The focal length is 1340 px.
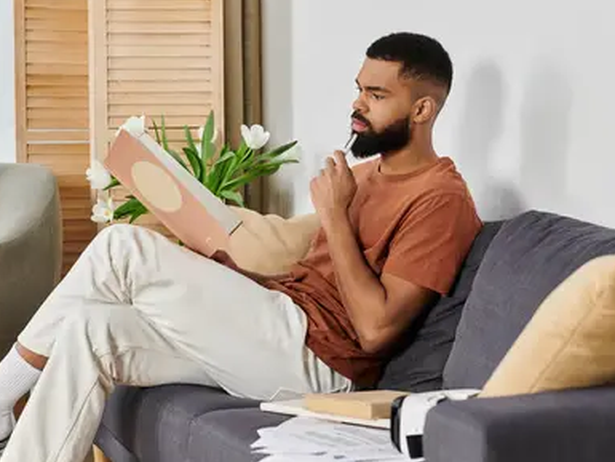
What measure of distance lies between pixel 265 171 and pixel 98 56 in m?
0.75

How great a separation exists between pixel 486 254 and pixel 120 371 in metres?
0.79

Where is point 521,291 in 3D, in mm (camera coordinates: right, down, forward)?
(357, 101, 2252)

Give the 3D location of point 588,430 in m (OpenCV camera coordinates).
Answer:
(0.31, 0.22, 1.51)

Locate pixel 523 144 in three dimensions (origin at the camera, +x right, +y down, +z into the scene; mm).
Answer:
(472, -189, 2951)

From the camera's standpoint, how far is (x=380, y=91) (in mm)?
2870

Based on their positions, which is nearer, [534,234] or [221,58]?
[534,234]

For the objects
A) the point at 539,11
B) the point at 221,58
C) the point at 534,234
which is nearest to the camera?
the point at 534,234

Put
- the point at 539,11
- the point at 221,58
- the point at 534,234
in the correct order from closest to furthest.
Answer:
the point at 534,234 < the point at 539,11 < the point at 221,58

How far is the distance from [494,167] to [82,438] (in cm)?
115

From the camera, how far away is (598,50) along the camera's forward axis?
8.64ft

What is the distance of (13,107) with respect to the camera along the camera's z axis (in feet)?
17.5

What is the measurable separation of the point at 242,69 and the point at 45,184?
38.8 inches

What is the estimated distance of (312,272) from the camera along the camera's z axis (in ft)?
9.58

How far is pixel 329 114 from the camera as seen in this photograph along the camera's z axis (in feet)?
13.9

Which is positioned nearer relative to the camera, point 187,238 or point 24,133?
point 187,238

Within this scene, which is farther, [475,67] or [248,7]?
[248,7]

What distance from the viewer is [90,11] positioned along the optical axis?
4.64m

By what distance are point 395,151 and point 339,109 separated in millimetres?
1286

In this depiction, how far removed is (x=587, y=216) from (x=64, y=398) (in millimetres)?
1092

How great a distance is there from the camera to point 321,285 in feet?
9.38

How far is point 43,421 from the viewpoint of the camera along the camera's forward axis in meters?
2.58

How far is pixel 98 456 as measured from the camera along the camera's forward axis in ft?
11.3
